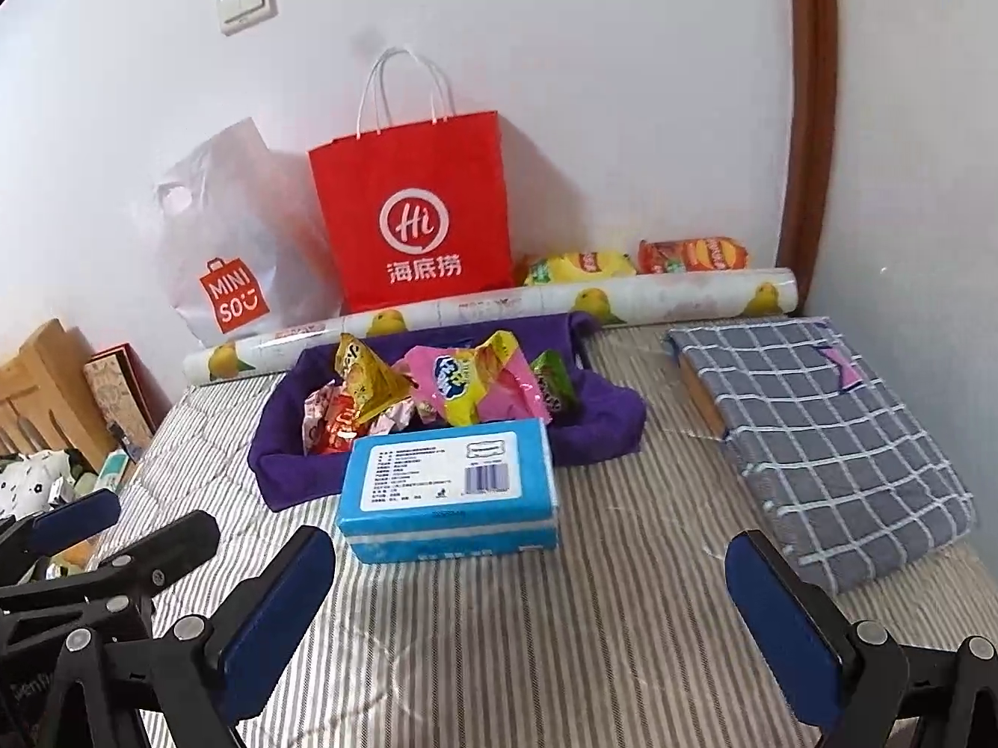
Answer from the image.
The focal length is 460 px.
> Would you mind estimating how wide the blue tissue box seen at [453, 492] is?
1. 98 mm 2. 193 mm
1
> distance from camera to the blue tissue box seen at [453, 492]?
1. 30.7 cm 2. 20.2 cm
1
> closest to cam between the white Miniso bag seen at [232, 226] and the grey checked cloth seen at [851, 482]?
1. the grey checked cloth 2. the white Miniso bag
1
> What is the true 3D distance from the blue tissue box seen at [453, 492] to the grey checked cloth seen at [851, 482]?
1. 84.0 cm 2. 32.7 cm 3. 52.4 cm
2
